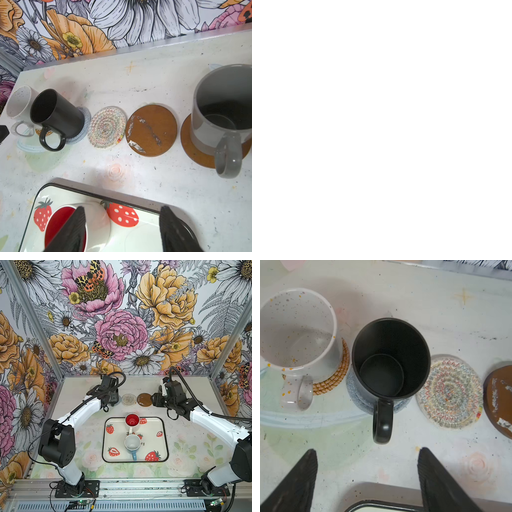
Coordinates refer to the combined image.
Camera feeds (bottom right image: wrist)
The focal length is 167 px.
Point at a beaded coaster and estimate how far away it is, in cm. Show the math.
Pixel: (449, 392)
Edges: (439, 425), (465, 362)
Size in pixels = √((465 - 439)² + (425 - 362)²) = 68 px
Physical size ≈ 10.5 cm
Distance = focal length · physical size / size in pixels = 167 · 10.5 / 68 = 25.8 cm
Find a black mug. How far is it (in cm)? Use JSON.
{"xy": [390, 359], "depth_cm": 26.9}
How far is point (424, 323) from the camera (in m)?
0.297
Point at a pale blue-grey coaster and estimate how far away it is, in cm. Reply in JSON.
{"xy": [355, 398], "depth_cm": 25.1}
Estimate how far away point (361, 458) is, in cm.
23.4
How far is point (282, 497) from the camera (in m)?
0.063
